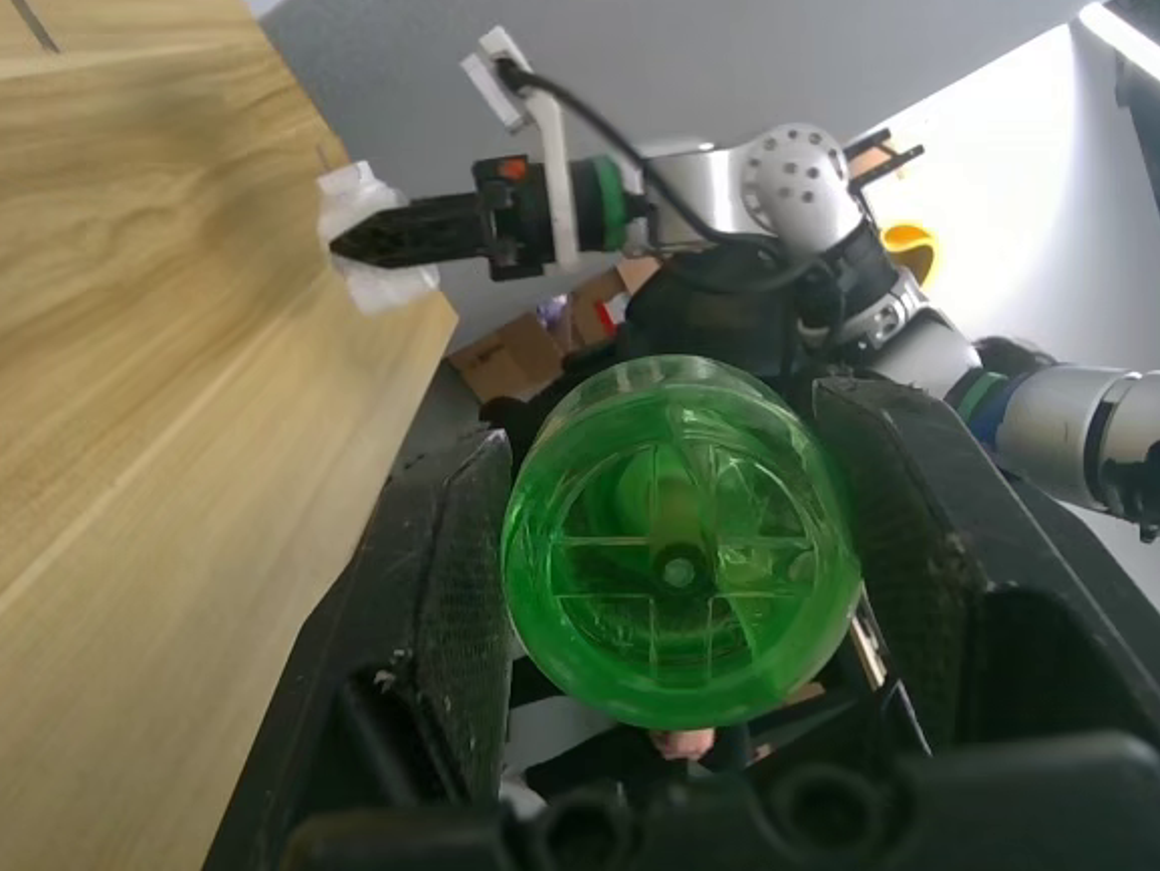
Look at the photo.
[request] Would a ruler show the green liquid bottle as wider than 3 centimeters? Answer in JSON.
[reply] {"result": true}
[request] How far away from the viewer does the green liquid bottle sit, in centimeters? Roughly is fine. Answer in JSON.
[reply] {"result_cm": 10}
